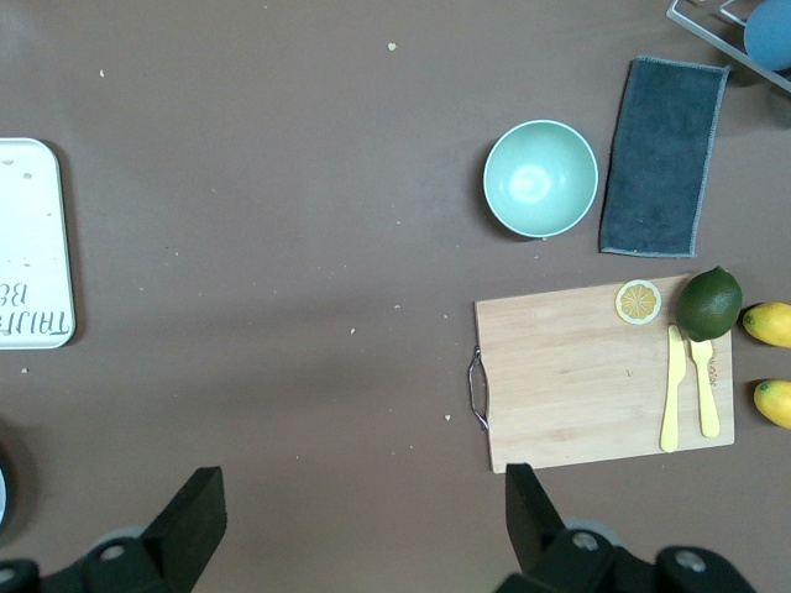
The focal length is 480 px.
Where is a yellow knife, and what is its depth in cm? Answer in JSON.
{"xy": [676, 357], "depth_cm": 61.5}
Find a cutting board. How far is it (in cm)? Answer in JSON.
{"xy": [575, 376], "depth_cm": 61.9}
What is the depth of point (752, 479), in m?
0.647
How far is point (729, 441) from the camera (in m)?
0.633
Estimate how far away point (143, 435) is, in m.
0.643
